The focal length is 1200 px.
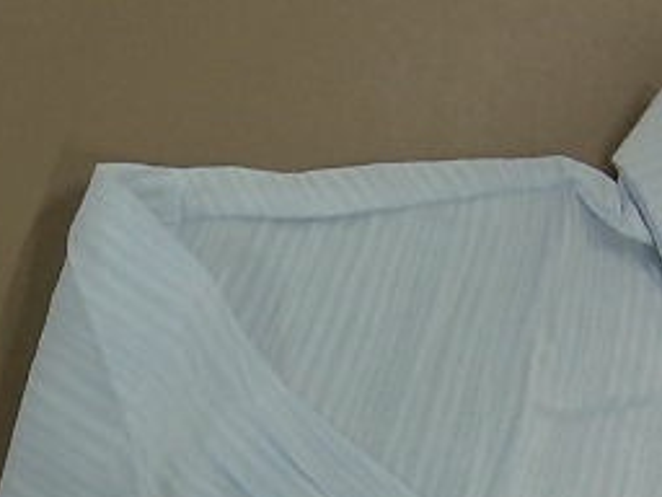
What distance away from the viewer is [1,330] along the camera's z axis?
325 mm

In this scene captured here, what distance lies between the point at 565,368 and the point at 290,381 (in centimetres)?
9.5

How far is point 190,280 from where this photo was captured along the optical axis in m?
0.352

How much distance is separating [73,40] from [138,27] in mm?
22

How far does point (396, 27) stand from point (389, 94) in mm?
25

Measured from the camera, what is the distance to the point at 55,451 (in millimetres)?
321

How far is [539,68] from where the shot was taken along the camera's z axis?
43.1 centimetres

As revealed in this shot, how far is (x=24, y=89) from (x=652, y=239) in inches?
8.53

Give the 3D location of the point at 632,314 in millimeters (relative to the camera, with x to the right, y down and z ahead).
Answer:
(99, 22, 415)

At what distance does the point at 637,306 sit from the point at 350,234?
0.105 m

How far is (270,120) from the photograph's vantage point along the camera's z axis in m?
0.380

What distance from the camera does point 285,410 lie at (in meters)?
0.353

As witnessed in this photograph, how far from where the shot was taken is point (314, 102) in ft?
1.275

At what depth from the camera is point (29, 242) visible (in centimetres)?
33.6

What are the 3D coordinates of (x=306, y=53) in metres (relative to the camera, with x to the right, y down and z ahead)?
(-0.008, -0.063, 0.393)

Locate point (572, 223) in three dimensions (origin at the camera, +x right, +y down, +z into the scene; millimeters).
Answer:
(79, -8, 414)

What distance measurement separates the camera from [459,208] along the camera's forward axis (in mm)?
399

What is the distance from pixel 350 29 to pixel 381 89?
22mm
